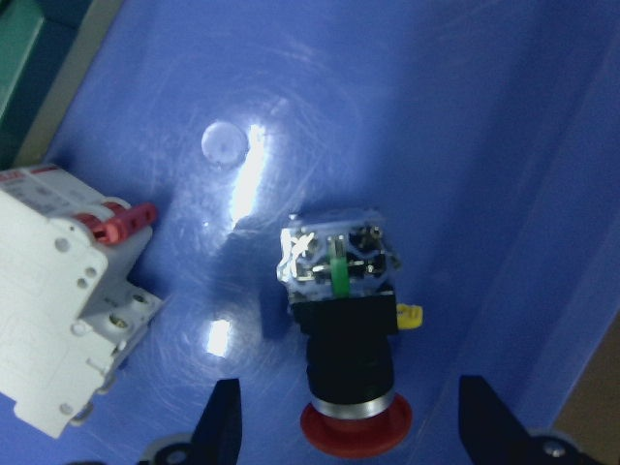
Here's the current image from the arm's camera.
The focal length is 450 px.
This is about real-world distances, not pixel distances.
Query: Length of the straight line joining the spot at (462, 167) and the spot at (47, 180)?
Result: Around 0.135 m
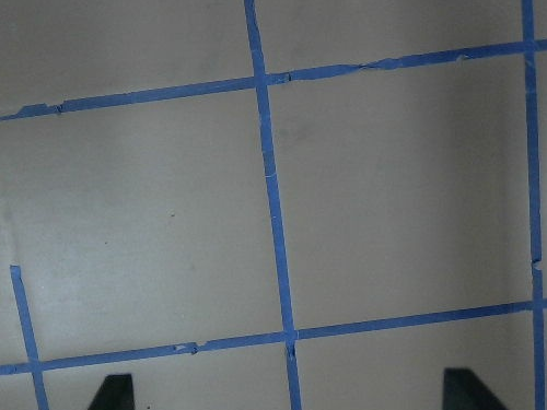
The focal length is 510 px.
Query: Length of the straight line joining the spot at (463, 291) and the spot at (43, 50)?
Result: Around 0.442 m
